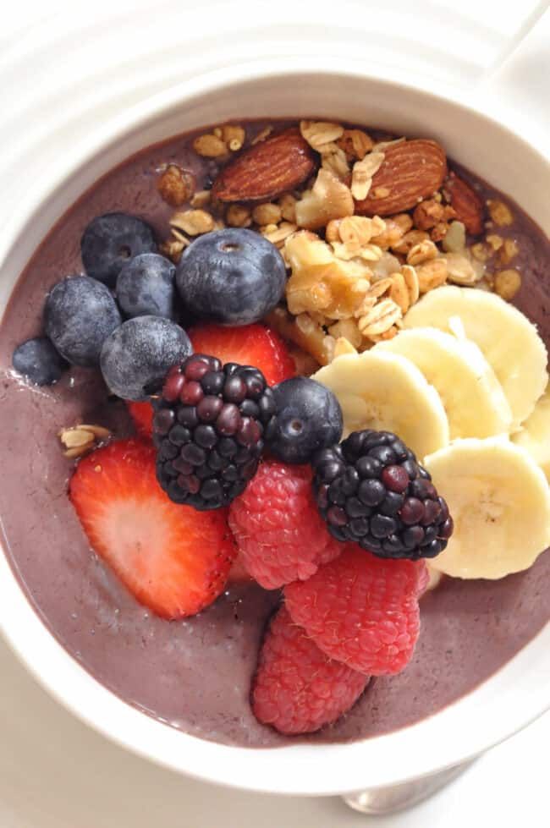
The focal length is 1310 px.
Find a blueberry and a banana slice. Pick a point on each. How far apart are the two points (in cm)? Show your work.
Blueberry: at (231, 276), depth ~ 20.7 cm
Banana slice: at (492, 340), depth ~ 22.5 cm
Difference in the image plane ~ 4.5 cm
Depth difference = 22.5 - 20.7 = 1.8 cm
Straight-line distance = sqrt(difference in the image plane**2 + depth difference**2) = sqrt(4.5**2 + 1.8**2) = 4.8 cm
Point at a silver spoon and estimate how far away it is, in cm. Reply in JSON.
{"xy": [402, 792], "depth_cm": 24.3}
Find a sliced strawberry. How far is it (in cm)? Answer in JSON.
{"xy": [151, 531], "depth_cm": 22.0}
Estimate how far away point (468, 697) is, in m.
0.226
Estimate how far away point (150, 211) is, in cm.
21.9
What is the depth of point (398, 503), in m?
0.194
